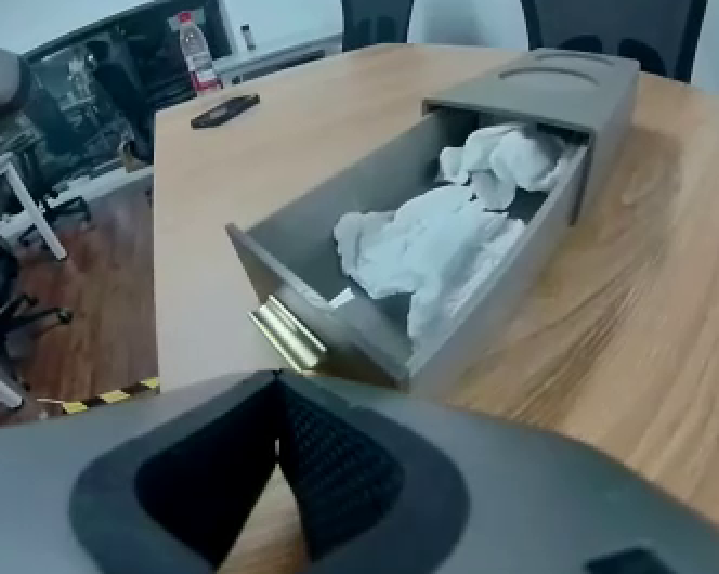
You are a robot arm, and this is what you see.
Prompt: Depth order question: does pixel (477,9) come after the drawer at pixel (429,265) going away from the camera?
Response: yes

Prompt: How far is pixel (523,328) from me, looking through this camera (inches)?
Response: 6.2in

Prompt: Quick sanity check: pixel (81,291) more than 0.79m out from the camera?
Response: yes

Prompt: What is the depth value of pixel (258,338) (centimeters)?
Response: 16.7cm

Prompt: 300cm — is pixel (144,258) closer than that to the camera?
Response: yes

